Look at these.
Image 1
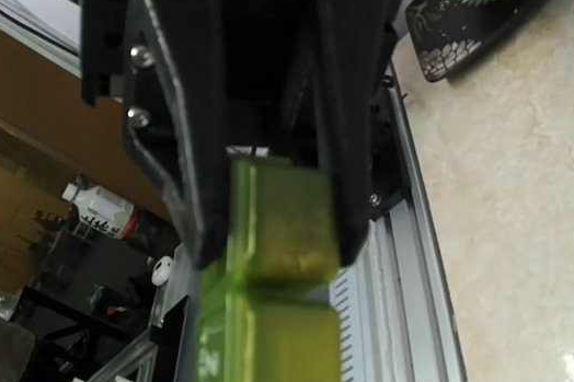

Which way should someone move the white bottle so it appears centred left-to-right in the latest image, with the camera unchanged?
right

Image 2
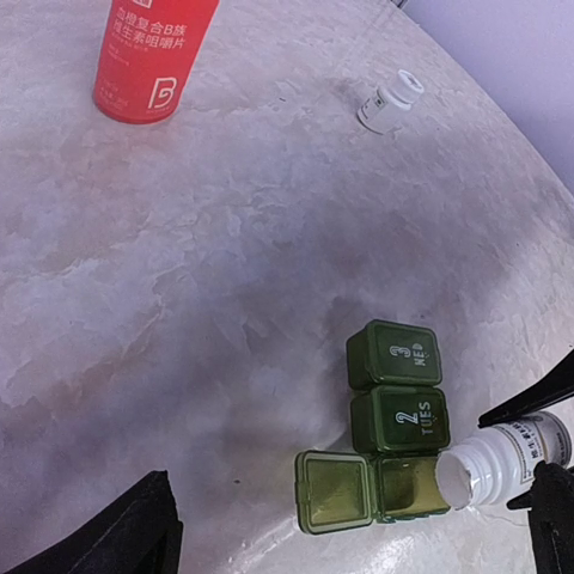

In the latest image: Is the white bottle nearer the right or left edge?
right

